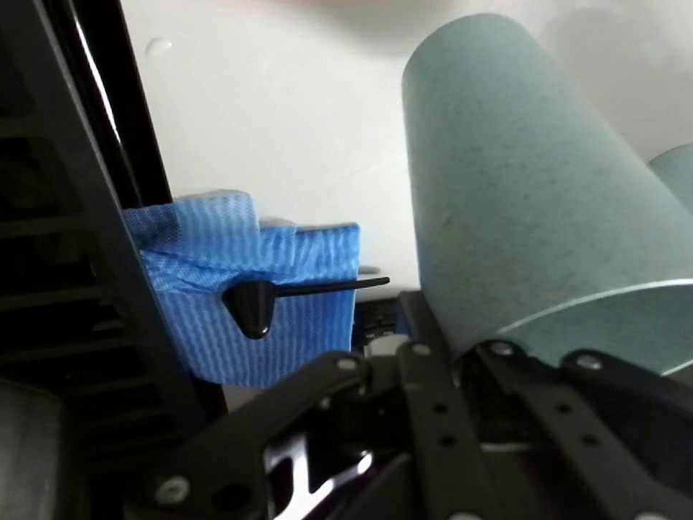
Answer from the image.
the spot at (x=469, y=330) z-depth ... 0.129 m
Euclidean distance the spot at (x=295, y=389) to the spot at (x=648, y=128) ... 0.285 m
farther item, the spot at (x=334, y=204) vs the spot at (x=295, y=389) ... The spot at (x=334, y=204)
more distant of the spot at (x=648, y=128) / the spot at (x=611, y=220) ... The spot at (x=648, y=128)
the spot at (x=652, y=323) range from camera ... 0.164 m
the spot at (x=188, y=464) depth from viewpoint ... 0.088 m
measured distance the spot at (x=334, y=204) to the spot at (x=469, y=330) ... 0.174 m
